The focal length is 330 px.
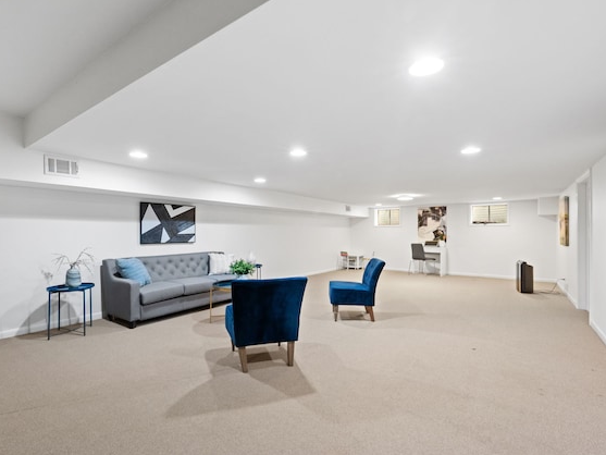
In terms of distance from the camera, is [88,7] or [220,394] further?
[220,394]

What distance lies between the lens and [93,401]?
2.44m

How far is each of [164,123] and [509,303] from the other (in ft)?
21.0

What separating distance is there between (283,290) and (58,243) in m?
3.43

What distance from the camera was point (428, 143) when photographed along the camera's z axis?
3469mm

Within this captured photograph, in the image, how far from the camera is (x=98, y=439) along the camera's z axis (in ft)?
6.57

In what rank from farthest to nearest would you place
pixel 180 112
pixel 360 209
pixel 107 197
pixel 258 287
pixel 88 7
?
pixel 360 209
pixel 107 197
pixel 258 287
pixel 180 112
pixel 88 7

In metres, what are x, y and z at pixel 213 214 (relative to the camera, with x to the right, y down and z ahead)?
(-1.84, -0.26, 6.66)

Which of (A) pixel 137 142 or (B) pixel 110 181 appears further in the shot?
(B) pixel 110 181

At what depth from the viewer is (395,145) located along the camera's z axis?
3.56 metres

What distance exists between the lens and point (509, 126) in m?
2.95

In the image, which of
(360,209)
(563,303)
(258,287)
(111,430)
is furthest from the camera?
(360,209)

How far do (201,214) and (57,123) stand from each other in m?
3.73

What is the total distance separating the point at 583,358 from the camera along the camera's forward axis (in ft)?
11.5

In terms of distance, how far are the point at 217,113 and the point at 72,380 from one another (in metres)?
2.61

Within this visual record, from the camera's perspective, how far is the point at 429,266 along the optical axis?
1046cm

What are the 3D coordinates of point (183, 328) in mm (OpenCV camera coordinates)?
(-1625, 1359, 4354)

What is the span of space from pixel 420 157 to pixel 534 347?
2.50 metres

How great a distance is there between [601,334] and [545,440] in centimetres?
289

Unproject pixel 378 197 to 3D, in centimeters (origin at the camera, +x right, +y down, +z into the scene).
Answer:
(189, -76, 850)

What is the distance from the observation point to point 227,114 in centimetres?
260

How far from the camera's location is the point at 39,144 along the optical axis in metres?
3.26

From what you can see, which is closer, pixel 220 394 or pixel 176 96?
pixel 176 96
